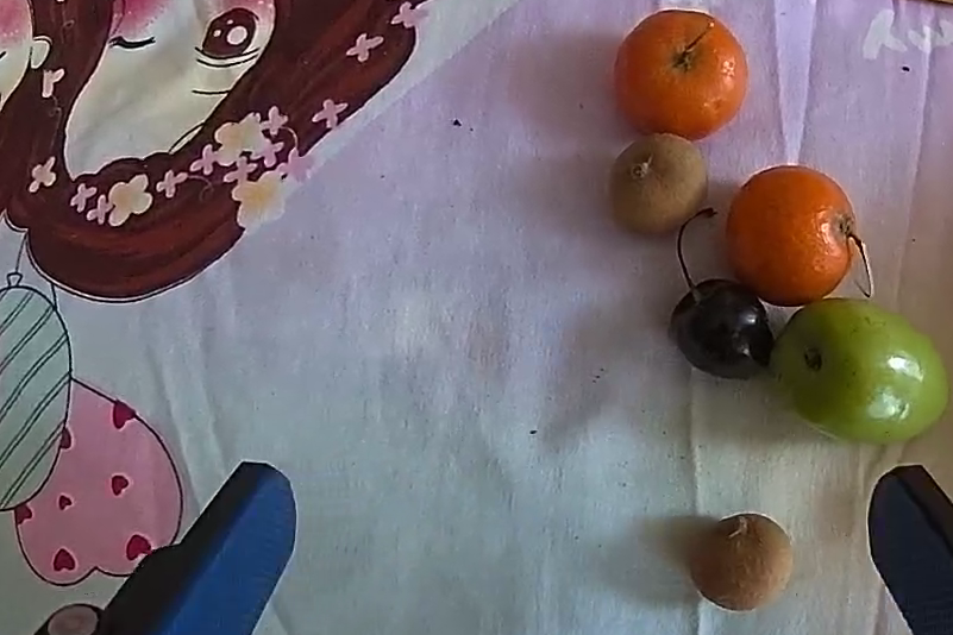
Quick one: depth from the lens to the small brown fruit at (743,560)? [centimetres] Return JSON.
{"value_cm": 16.5}
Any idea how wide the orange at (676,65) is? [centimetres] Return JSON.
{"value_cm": 3.6}
